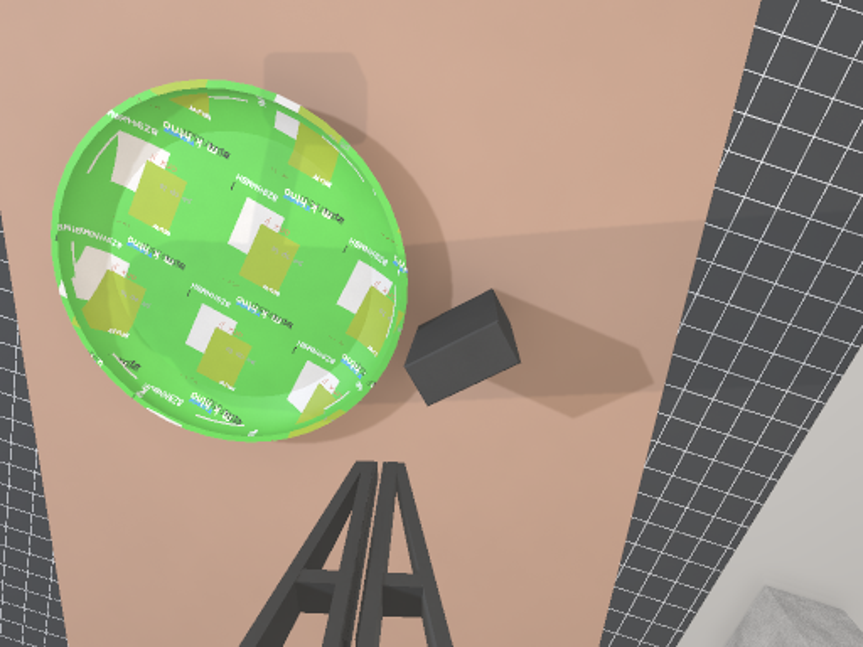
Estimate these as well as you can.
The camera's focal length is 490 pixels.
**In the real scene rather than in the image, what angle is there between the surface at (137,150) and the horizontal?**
29°

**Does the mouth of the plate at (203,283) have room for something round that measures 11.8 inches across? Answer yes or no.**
no

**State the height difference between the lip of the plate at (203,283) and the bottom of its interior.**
0.5 inches

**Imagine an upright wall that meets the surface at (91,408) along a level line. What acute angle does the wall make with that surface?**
90°

